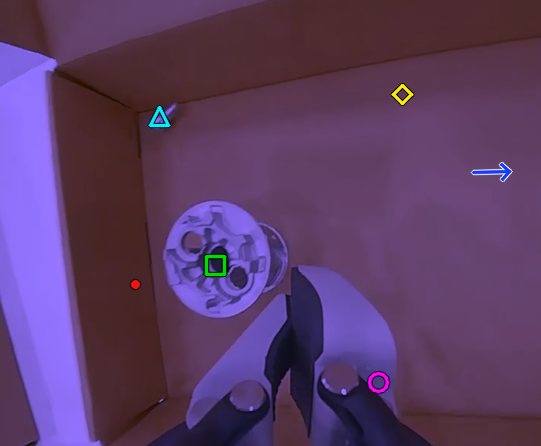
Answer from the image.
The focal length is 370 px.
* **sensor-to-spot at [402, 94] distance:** 210 millimeters
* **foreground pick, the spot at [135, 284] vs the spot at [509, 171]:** The spot at [509, 171]
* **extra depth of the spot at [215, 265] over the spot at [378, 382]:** 100 millimeters
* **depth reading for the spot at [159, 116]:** 253 millimeters
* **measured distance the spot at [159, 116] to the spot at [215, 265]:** 118 millimeters
